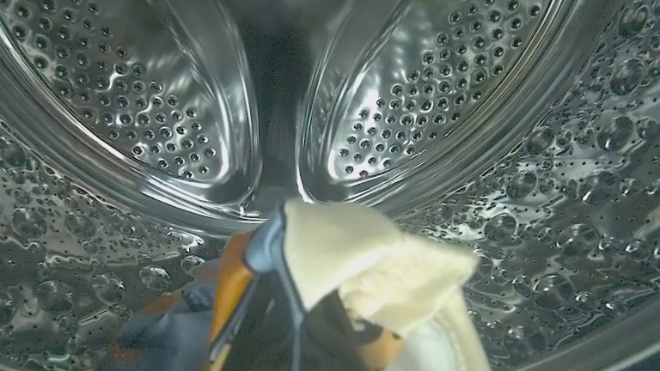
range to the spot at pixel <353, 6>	30.0 centimetres.
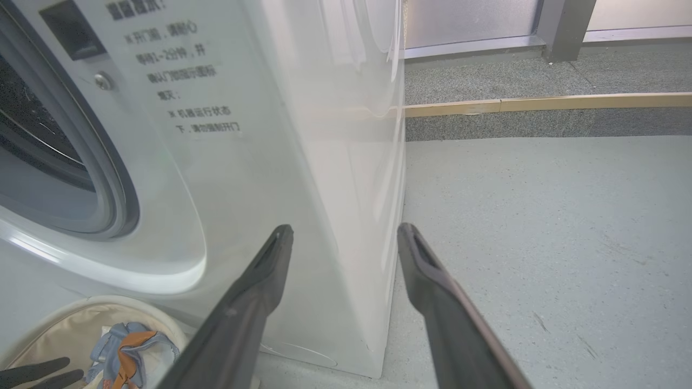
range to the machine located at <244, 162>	10.6 centimetres.
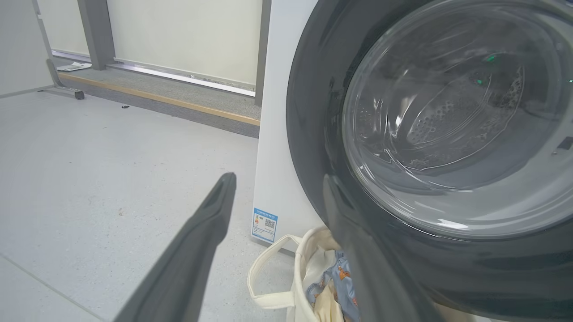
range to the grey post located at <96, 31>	133.0 centimetres.
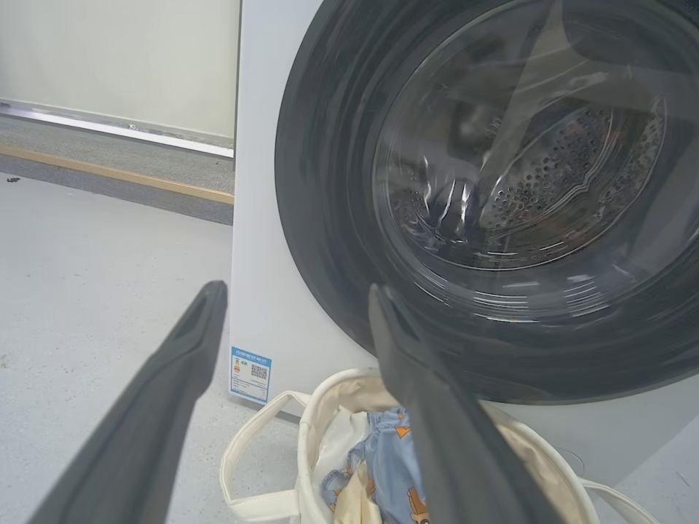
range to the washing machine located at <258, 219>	39.2 centimetres.
